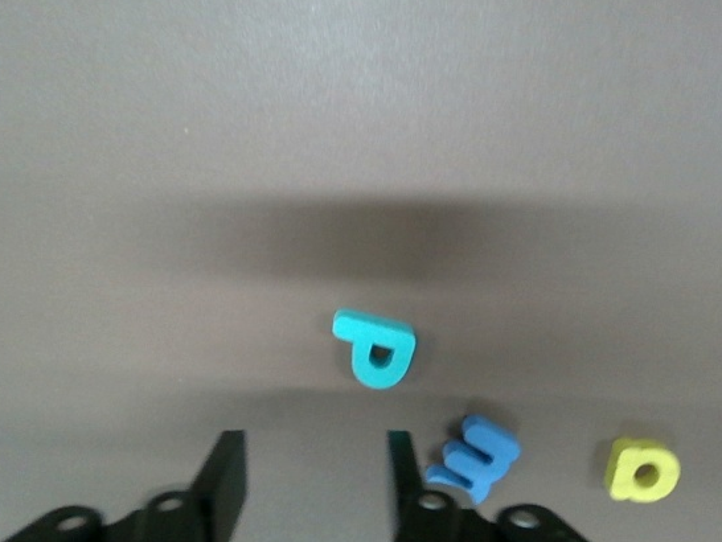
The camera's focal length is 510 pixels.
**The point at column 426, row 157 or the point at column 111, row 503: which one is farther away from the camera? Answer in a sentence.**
Between the point at column 111, row 503 and the point at column 426, row 157, the one that lies farther from the camera is the point at column 111, row 503.

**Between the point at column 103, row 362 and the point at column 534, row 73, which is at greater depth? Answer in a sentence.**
Checking the point at column 103, row 362 against the point at column 534, row 73, the farther from the camera turns out to be the point at column 103, row 362.

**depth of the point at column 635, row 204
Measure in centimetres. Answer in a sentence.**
Judging by eye, the point at column 635, row 204 is 18.2cm from the camera.

